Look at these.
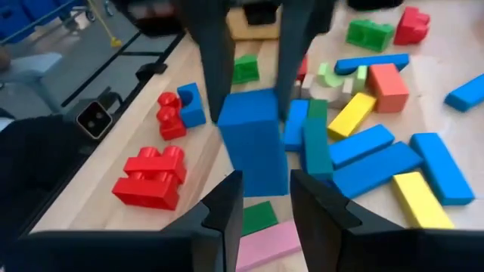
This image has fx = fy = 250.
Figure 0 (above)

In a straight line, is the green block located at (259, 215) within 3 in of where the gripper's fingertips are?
No
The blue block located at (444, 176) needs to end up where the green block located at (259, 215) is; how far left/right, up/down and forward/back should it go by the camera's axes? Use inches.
7 left, 1 down, 0 forward
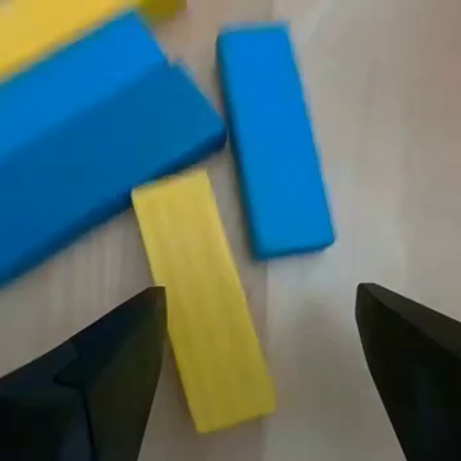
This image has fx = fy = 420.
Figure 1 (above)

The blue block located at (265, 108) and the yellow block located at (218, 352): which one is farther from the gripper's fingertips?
blue block
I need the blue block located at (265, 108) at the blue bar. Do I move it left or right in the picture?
left
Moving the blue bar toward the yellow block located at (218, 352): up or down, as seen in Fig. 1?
down
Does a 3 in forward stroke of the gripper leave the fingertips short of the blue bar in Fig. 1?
No
